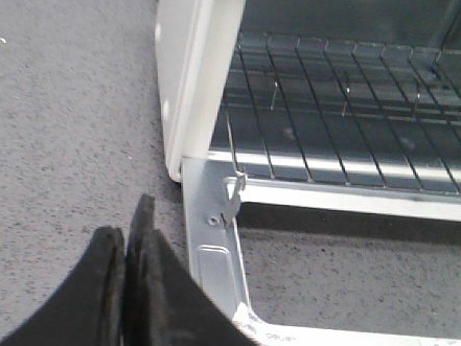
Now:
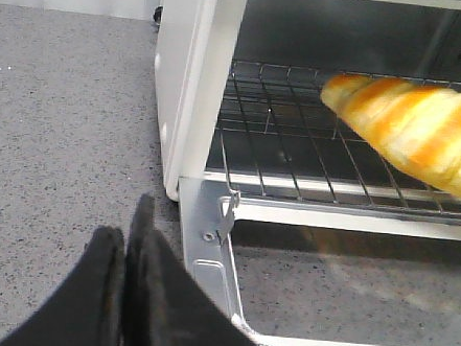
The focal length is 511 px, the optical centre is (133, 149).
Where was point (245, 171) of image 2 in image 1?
[252, 151]
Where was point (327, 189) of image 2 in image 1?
[339, 169]
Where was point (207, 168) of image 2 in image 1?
[211, 147]
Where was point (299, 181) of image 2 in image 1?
[309, 160]
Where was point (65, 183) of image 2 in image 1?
[63, 163]
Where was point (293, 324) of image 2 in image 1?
[301, 310]
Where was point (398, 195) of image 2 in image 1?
[413, 175]
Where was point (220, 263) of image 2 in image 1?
[225, 249]
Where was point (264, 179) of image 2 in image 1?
[273, 158]
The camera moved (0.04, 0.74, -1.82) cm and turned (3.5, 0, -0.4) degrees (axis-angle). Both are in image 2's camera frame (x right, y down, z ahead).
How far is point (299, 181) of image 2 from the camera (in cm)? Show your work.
Same point in image 1: (309, 160)
Lens distortion: small
Without the rotation = (309, 160) rotated by (-3.5, 0, 0.4) degrees = (309, 193)
Parallax in y = 193 - 181 = 12 px
Pixels from centre = 193 - 149 = 44 px
Depth = (focal length * move down - pixels from centre * move ahead) / parallax = (511 * 0.74 - 44 * (-1.82)) / 12 = (378.14 - (-80.08)) / 12 = 458.22 / 12 = 38.2 cm
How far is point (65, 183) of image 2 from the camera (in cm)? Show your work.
Same point in image 1: (63, 163)
Lens distortion: small
Without the rotation = (63, 163) rotated by (-3.5, 0, 0.4) degrees = (63, 194)
Parallax in y = 194 - 183 = 11 px
Pixels from centre = 194 - 149 = 45 px
Depth = (focal length * move down - pixels from centre * move ahead) / parallax = (511 * 0.74 - 45 * (-1.82)) / 11 = (378.14 - (-81.9)) / 11 = 460.04 / 11 = 41.8 cm
